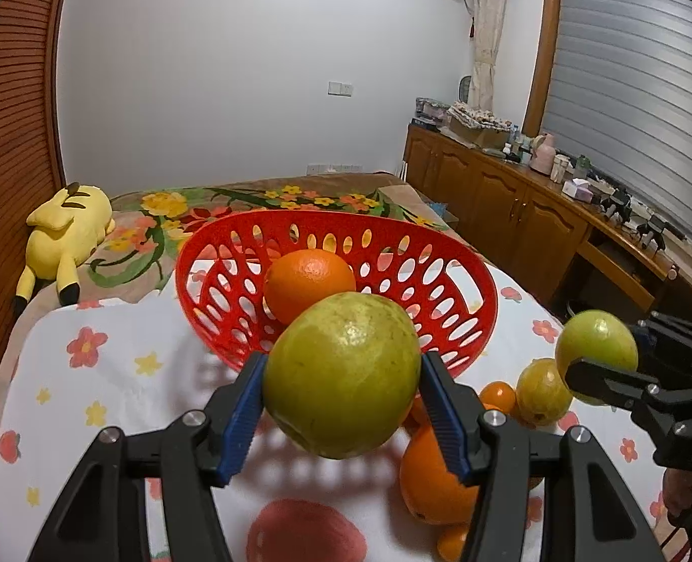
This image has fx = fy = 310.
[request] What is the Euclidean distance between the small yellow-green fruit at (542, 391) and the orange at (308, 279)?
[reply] 8.9 inches.
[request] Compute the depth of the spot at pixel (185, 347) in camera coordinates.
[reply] 10.3 inches.
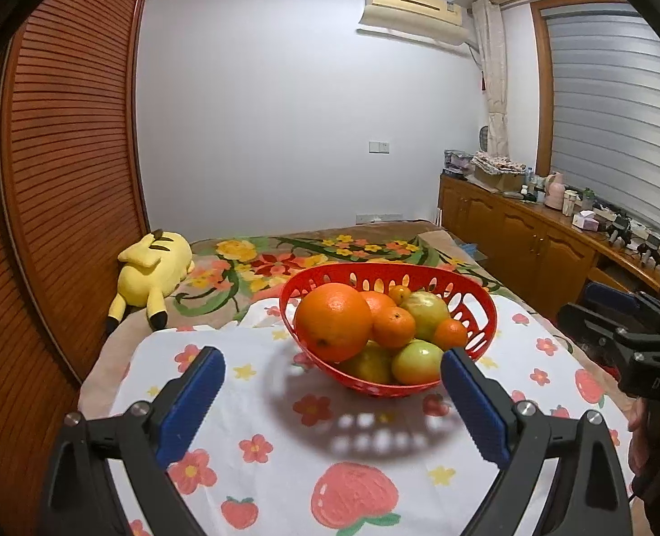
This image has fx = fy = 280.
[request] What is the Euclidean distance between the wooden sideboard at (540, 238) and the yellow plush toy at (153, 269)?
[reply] 73.1 inches.
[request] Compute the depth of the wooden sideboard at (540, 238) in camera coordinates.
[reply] 49.0 inches.
